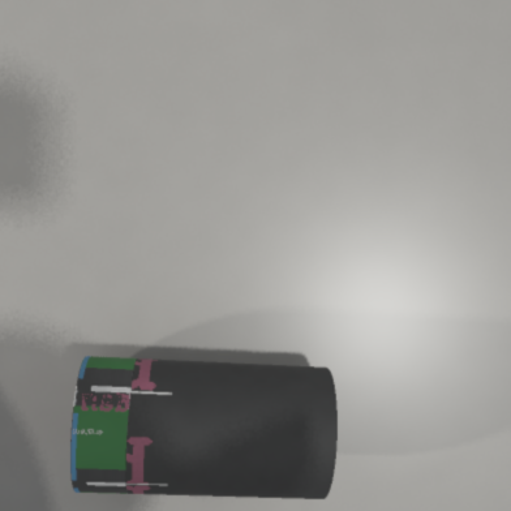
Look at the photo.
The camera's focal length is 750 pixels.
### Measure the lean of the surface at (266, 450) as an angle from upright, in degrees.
88 degrees

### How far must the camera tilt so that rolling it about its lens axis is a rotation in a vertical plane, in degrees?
85 degrees

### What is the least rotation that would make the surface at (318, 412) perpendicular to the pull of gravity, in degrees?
30 degrees

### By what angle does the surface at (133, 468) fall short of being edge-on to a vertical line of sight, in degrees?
67 degrees

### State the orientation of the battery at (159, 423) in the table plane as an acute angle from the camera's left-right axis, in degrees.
4 degrees

